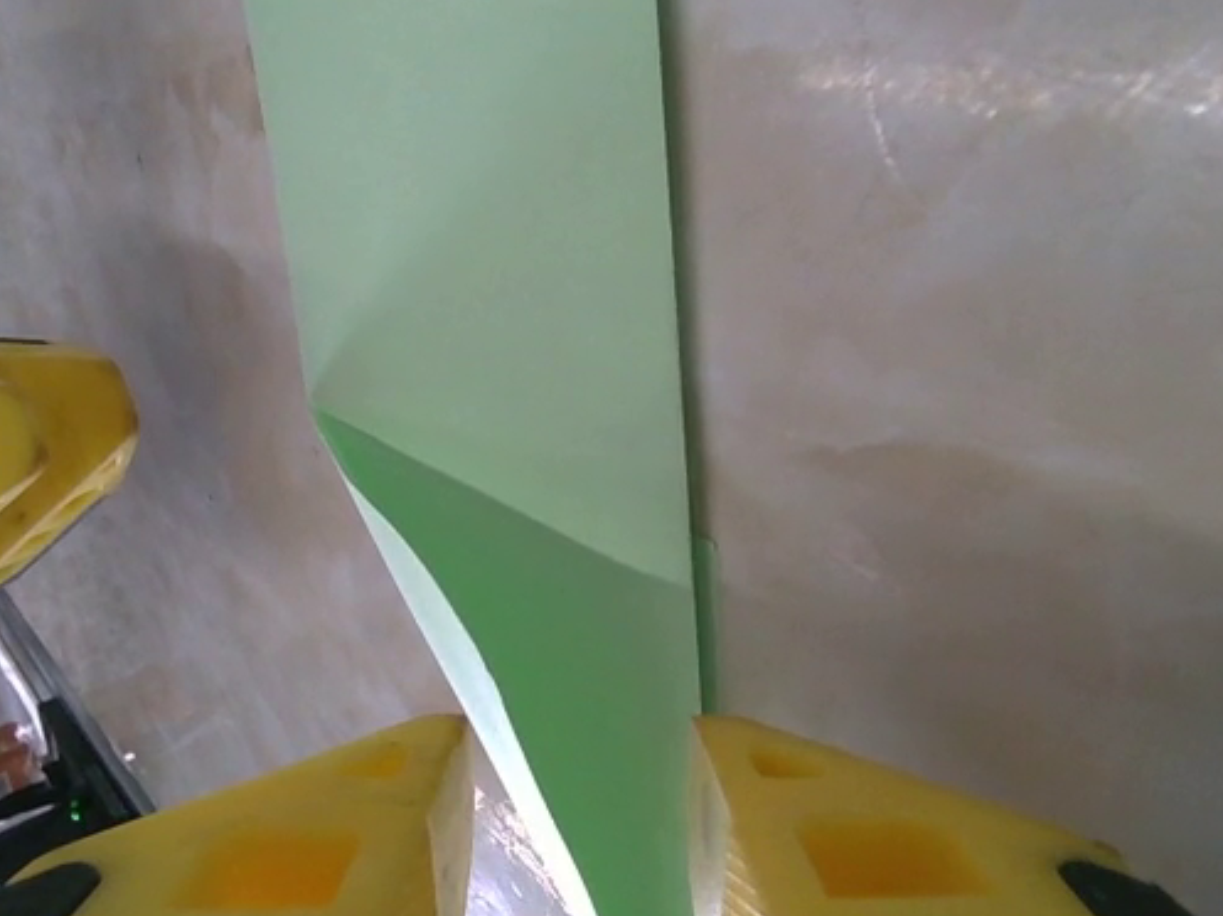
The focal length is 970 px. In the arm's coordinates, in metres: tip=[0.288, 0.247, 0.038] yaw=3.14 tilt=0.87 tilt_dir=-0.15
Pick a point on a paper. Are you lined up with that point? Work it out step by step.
Paper: at (476, 166)
Going straight down, the gripper lands at: (765, 652)
Error right in the picture ~ -0.051 m
Error up in the picture ~ 0.051 m
Picture right, in the arm's axes = (cos(yaw), sin(yaw)) = (cos(3.14), sin(3.14)) = (-1.000, 0.002)
Picture up, in the arm's axes = (-sin(yaw), cos(yaw)) = (-0.002, -1.000)
Move = error right * picture right + error up * picture up = -0.051 * (-1.000, 0.002) + 0.051 * (-0.002, -1.000) = (0.051, -0.051) m
Target = tip + move = (0.288, 0.247) + (0.051, -0.051) = (0.339, 0.196) m
Distance to move = sqrt(0.051**2 + (-0.051)**2) = 0.072 m
Lined up (within 0.02 m)? 0.072 >= 0.02, so no
